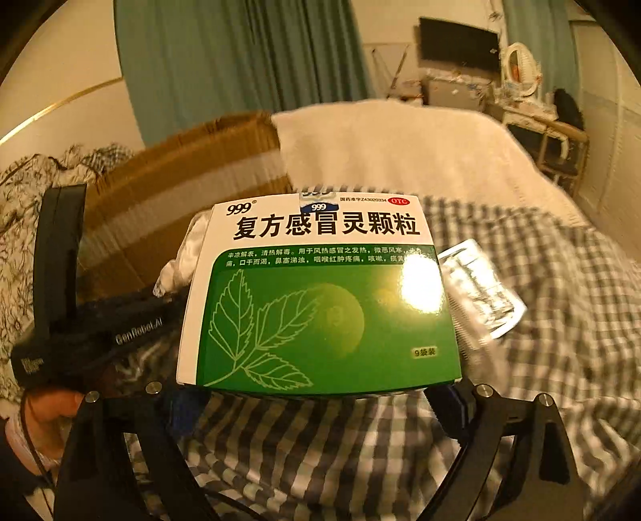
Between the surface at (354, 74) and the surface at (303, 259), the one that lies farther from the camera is the surface at (354, 74).
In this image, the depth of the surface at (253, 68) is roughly 65.0 inches.
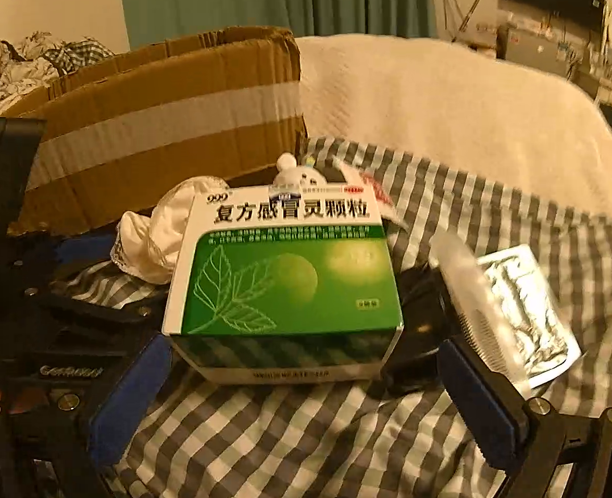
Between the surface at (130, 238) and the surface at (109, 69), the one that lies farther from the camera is the surface at (109, 69).
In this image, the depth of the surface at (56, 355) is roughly 3.6 inches.
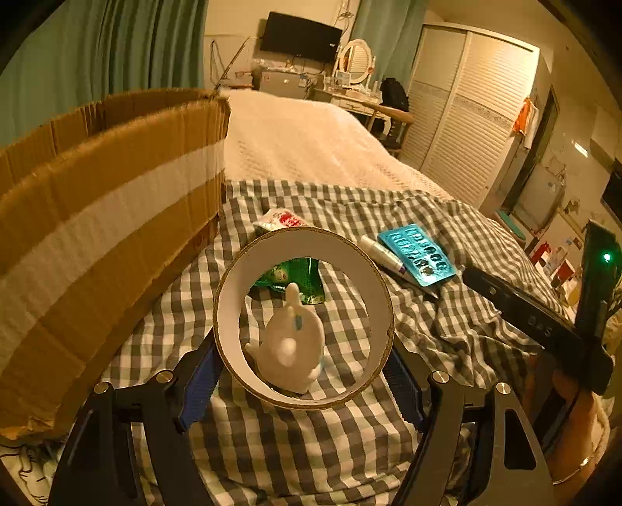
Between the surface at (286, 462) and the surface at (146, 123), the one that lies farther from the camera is the surface at (286, 462).
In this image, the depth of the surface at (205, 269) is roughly 8.2 inches.
